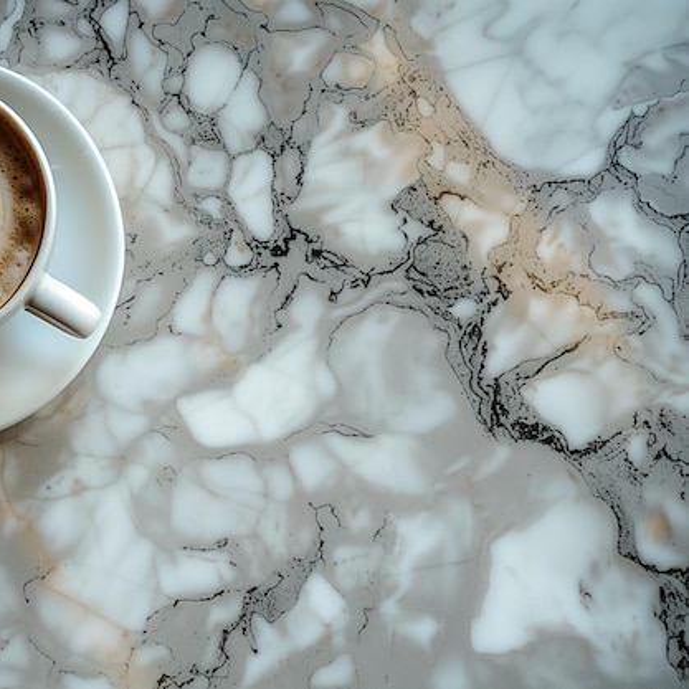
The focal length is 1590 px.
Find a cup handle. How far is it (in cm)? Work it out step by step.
Position in the image: (63, 308)
Endpoints: (35, 289), (96, 326)
Size in the image = sqrt((96 - 35)^2 + (326 - 289)^2) = 71 px
Real size ≈ 2.6 cm
Depth = focal length * real size / size in the image = 1590 * 2.6 / 71 = 58.2 cm
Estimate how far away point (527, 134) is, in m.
0.684
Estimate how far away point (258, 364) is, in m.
0.667
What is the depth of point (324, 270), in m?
0.674
